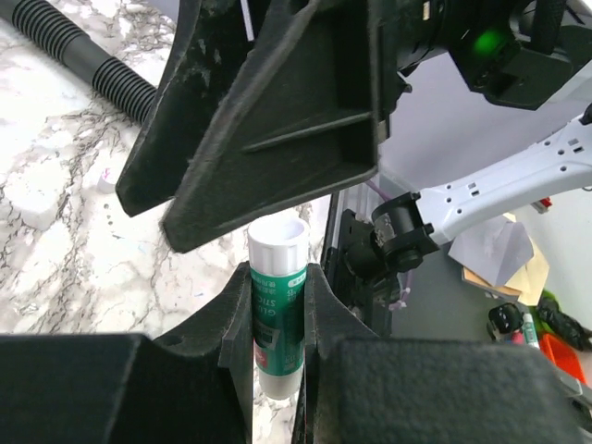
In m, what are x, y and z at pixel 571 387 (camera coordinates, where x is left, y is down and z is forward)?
(-0.572, 0.338, 0.754)

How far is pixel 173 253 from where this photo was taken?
0.398 metres

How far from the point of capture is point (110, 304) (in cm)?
33.6

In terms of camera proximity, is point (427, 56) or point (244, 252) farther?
point (244, 252)

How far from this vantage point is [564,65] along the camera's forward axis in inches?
7.83

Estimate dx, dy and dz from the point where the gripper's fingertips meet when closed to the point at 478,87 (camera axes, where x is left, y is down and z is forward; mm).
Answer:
(-111, -100, 60)

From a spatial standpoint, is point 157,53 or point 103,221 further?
point 157,53

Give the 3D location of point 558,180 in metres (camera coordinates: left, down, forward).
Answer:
(-0.268, -0.047, 0.371)

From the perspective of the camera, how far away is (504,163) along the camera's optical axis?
0.408m

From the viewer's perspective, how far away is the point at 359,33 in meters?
0.118

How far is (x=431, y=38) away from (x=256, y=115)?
11.8 cm

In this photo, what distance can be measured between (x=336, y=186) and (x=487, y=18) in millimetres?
146

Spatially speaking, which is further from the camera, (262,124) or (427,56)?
(427,56)

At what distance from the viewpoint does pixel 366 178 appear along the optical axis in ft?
0.459

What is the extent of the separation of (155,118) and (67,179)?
29.1cm

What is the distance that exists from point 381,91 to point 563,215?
2.781m

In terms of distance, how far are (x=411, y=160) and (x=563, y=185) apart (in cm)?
40.5

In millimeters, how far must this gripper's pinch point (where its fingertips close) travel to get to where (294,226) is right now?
37

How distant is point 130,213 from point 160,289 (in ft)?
0.829

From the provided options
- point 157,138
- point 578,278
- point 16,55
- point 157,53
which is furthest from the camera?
point 578,278

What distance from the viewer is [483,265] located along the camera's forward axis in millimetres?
754

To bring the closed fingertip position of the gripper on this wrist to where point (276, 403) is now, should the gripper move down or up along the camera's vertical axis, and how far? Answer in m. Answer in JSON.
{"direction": "down", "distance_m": 0.171}

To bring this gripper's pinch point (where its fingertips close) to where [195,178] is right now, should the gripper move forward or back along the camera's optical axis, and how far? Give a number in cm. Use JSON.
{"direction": "back", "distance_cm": 4.2}

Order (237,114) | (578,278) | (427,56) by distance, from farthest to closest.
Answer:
1. (578,278)
2. (427,56)
3. (237,114)

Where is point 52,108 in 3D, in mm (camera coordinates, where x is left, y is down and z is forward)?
(271, -129, 394)

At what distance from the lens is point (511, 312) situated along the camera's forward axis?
73.3 centimetres

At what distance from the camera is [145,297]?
359 millimetres
